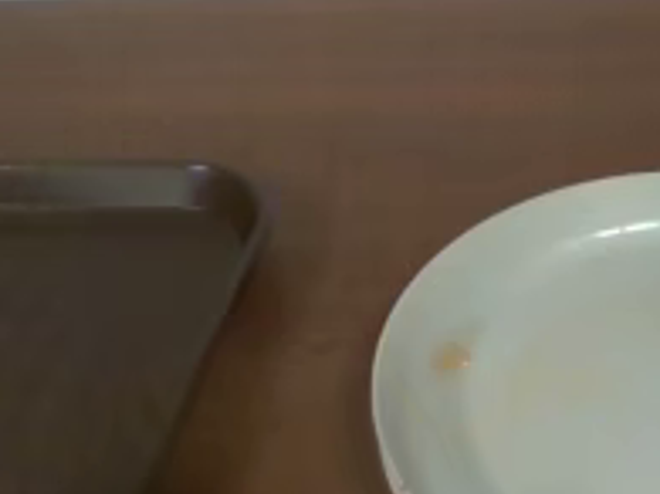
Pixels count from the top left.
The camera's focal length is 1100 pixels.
Along the viewing direction, how far away is pixel column 269, row 137?
Options: 20.1 inches | 40.9 inches
-> 20.1 inches
Find out if pixel column 170, row 472 is farther than 30 inches from the camera
Options: No | Yes
-> No
If I'm looking through this camera, how far away is pixel column 600, row 282?
Options: 3.0 inches | 1.4 inches | 6.6 inches | 14.5 inches
-> 14.5 inches
Judge whether pixel column 580, row 343 lies more than 9 inches away from the camera.
Options: Yes | No
-> Yes
camera to pixel column 93, row 461 distance pls
Options: 5.0 inches | 14.1 inches | 23.8 inches | 8.4 inches
-> 14.1 inches
How far back is pixel column 282, row 302 relative to pixel column 522, row 411, as seen by the camera?
Options: 1.4 inches | 0.7 inches | 3.0 inches | 6.2 inches
-> 3.0 inches
I'd like to know the distance between pixel column 282, row 302 and pixel column 522, row 411.
Options: 4.3 inches | 2.0 inches | 2.9 inches | 6.4 inches
-> 4.3 inches
